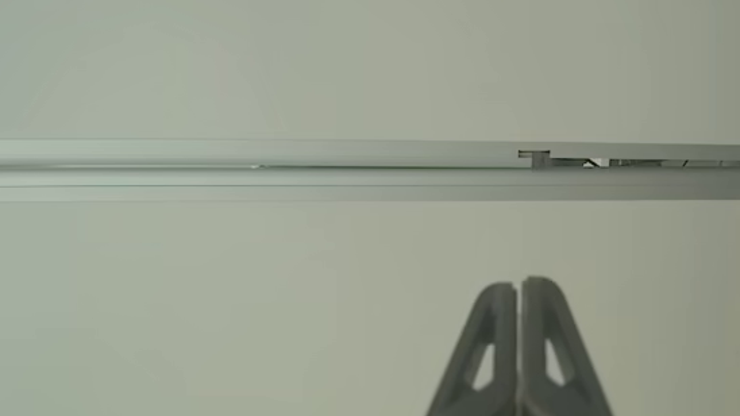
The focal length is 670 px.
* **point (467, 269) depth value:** 0.761 meters
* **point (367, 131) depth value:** 0.730 meters
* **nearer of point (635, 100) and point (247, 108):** point (635, 100)
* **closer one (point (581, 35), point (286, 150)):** point (581, 35)
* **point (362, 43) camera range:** 0.695 meters
